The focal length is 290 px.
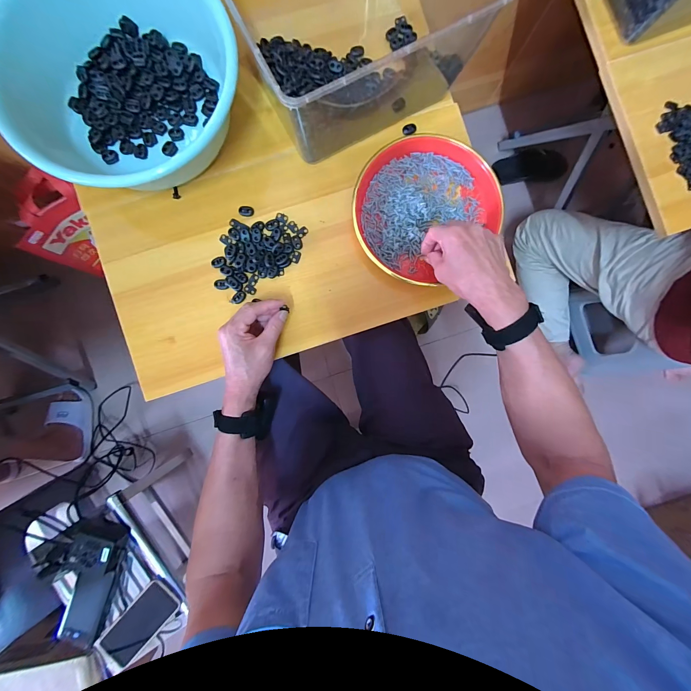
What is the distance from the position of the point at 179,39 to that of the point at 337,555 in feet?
2.32

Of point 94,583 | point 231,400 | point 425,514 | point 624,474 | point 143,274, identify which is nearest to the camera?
point 425,514

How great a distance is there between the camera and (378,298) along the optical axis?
1.524ft

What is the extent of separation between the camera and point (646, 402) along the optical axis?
0.93 metres

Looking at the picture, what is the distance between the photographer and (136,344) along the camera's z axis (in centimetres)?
44.0

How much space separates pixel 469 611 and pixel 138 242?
0.62 metres

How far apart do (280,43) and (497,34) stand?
616mm

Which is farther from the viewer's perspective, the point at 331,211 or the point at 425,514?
the point at 331,211

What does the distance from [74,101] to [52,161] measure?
0.459 ft

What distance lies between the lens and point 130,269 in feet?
1.42

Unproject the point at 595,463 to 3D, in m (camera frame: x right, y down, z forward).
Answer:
(0.269, 0.127, 0.315)

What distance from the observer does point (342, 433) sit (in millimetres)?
549

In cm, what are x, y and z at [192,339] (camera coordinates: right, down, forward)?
(-23.8, -0.9, 45.6)

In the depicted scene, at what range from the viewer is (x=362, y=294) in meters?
0.46

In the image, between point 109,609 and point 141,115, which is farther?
point 109,609

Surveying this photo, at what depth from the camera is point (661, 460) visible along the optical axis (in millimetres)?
919

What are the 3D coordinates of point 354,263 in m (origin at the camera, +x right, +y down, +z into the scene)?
(0.015, -0.129, 0.461)

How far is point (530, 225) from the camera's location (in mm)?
795

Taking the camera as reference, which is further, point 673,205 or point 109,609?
point 109,609

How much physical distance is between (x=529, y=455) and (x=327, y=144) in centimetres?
50.7

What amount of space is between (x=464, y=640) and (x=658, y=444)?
3.874 ft

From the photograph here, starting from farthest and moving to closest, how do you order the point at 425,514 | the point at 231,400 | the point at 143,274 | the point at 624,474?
the point at 624,474, the point at 143,274, the point at 231,400, the point at 425,514

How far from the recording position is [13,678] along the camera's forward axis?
635mm
